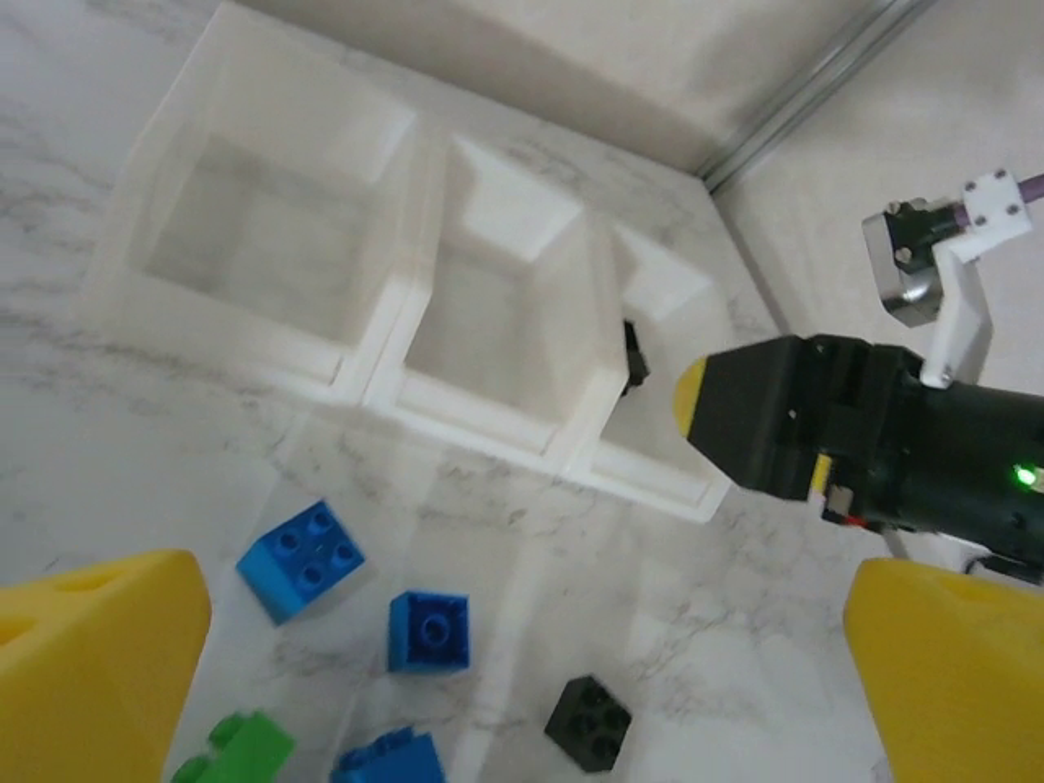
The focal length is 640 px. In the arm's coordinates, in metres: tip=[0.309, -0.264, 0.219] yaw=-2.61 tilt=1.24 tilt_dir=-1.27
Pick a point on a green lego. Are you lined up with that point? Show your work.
Green lego: at (252, 746)
Going straight down, the gripper lands at: (228, 738)
Gap right in the picture ≈ 0.008 m
Gap up in the picture ≈ -0.001 m
Picture right, in the arm's axes = (cos(yaw), sin(yaw)) = (cos(-2.61), sin(-2.61)) = (-0.862, -0.507)
Picture up, in the arm's axes = (-sin(yaw), cos(yaw)) = (0.507, -0.862)
Move = gap right * picture right + gap up * picture up = 0.008 * (-0.862, -0.507) + (-0.001) * (0.507, -0.862) = (-0.007, -0.003) m
New position = tip + move = (0.309, -0.264) + (-0.007, -0.003) = (0.302, -0.267) m
Distance to move = sqrt((-0.007)^2 + (-0.003)^2) = 0.008 m
Lined up (within 0.02 m)? 0.008 < 0.02, so yes
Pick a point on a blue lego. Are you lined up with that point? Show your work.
Blue lego: at (429, 643)
Going straight down, the gripper lands at: (228, 738)
Gap right in the picture ≈ 0.076 m
Gap up in the picture ≈ 0.046 m
Picture right, in the arm's axes = (cos(yaw), sin(yaw)) = (cos(-2.61), sin(-2.61)) = (-0.862, -0.507)
Picture up, in the arm's axes = (-sin(yaw), cos(yaw)) = (0.507, -0.862)
Move = gap right * picture right + gap up * picture up = 0.076 * (-0.862, -0.507) + 0.046 * (0.507, -0.862) = (-0.042, -0.078) m
New position = tip + move = (0.309, -0.264) + (-0.042, -0.078) = (0.267, -0.342) m
Distance to move = sqrt((-0.042)^2 + (-0.078)^2) = 0.089 m
Lined up (within 0.02 m)? 0.089 >= 0.02, so no
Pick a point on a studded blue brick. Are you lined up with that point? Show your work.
Studded blue brick: at (305, 555)
Going straight down, the gripper lands at: (228, 738)
Gap right in the picture ≈ 0.010 m
Gap up in the picture ≈ 0.064 m
Picture right, in the arm's axes = (cos(yaw), sin(yaw)) = (cos(-2.61), sin(-2.61)) = (-0.862, -0.507)
Picture up, in the arm's axes = (-sin(yaw), cos(yaw)) = (0.507, -0.862)
Move = gap right * picture right + gap up * picture up = 0.010 * (-0.862, -0.507) + 0.064 * (0.507, -0.862) = (0.024, -0.060) m
New position = tip + move = (0.309, -0.264) + (0.024, -0.060) = (0.333, -0.324) m
Distance to move = sqrt(0.024^2 + (-0.060)^2) = 0.065 m
Lined up (within 0.02 m)? 0.065 >= 0.02, so no
